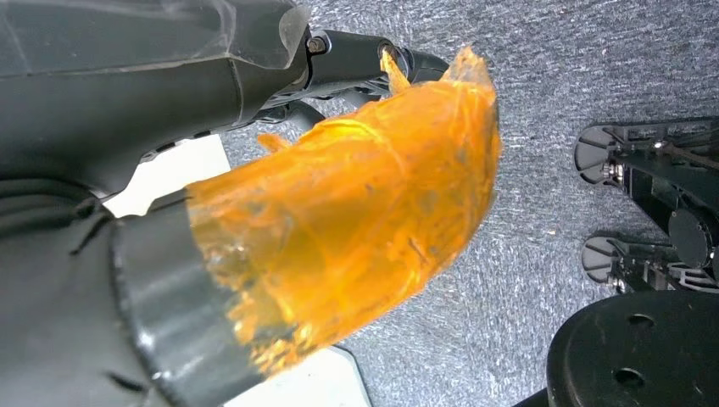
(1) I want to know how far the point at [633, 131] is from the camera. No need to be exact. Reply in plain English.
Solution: Looks like 534 millimetres.
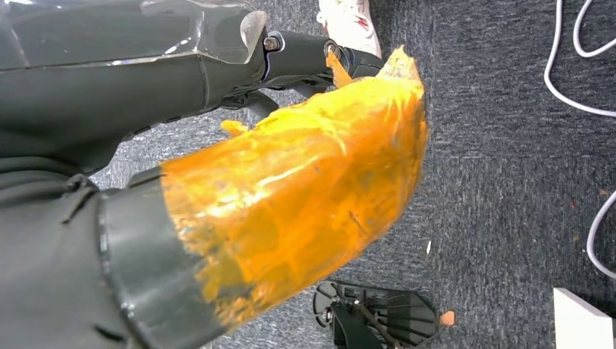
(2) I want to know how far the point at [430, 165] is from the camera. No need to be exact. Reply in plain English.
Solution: Looks like 615 millimetres.
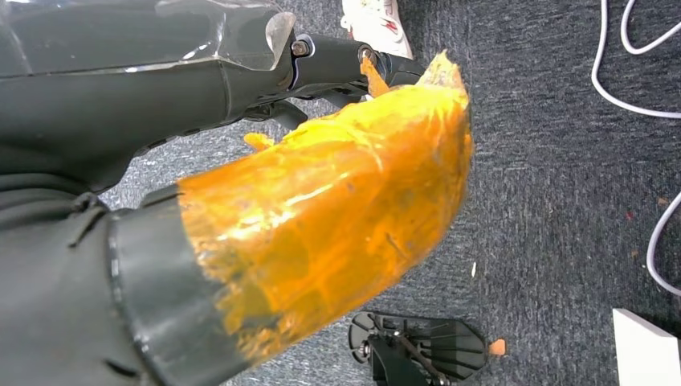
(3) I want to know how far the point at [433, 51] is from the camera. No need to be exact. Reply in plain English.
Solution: Looks like 668 millimetres.
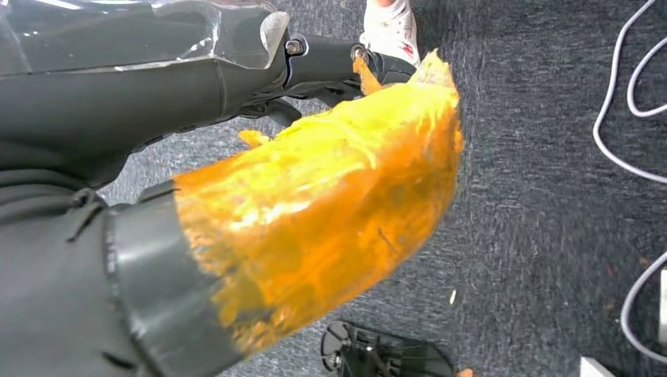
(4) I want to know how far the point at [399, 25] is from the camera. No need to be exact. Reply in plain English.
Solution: Looks like 638 millimetres.
